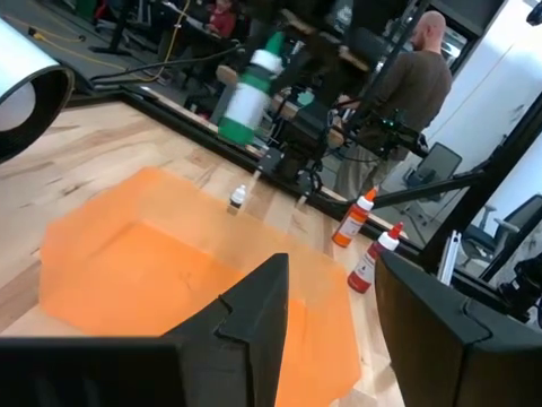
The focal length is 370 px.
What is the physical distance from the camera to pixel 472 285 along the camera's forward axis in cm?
77.8

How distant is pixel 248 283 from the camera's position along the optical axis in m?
0.084

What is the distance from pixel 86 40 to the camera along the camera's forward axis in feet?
13.383

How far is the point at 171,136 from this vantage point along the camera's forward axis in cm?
72.7

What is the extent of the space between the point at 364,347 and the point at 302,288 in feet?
0.337

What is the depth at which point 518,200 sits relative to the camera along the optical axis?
337.0 cm

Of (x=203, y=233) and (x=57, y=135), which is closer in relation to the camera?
(x=203, y=233)

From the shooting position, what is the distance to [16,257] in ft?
1.030

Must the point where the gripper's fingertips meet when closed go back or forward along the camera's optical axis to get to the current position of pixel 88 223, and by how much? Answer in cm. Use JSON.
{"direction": "forward", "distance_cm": 20.6}

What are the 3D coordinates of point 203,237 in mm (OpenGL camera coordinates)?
(-78, -41, -439)

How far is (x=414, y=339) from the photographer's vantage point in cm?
7.4

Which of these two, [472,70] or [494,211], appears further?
[472,70]

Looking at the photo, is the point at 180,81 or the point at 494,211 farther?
the point at 180,81

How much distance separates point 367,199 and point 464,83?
4004 mm

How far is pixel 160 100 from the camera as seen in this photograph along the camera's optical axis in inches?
33.80

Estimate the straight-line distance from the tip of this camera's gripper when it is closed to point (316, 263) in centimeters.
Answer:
32.9

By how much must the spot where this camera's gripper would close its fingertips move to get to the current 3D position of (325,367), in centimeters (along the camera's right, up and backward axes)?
(3.0, -12.5, -21.1)

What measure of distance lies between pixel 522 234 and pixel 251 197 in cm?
313.5

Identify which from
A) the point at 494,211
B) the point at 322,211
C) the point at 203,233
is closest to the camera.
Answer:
the point at 203,233

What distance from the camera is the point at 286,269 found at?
9.9cm

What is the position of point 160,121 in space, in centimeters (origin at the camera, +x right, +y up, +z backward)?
(-22.2, 16.7, -76.8)

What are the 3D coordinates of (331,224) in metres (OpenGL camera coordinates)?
(0.125, -0.043, -0.740)

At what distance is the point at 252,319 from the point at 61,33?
4.569 m

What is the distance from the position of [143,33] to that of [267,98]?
4577mm

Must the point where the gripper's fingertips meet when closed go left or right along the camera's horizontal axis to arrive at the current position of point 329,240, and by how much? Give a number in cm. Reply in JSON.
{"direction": "right", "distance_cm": 8.8}

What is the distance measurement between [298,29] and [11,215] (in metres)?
0.324

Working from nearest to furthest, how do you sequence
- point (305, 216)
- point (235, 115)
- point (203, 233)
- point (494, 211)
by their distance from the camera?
point (235, 115) < point (203, 233) < point (305, 216) < point (494, 211)
